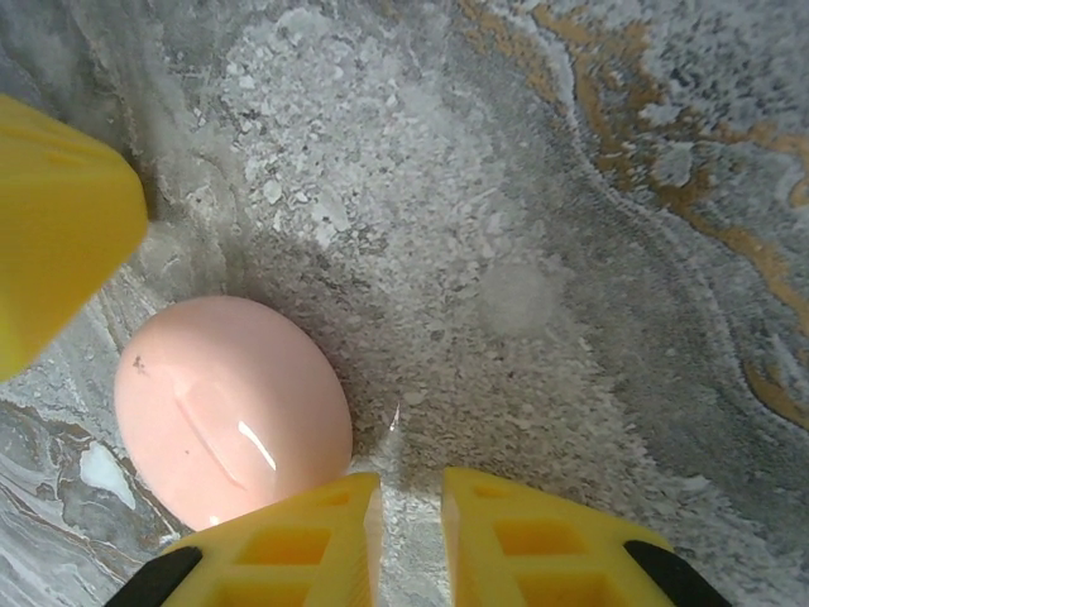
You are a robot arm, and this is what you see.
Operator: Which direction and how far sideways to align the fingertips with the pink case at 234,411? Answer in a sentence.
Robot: The lateral offset of the pink case at 234,411 from the gripper fingertips is 2.8 centimetres to the left.
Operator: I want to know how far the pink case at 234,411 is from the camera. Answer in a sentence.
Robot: The pink case at 234,411 appears at a camera distance of 7.8 centimetres.
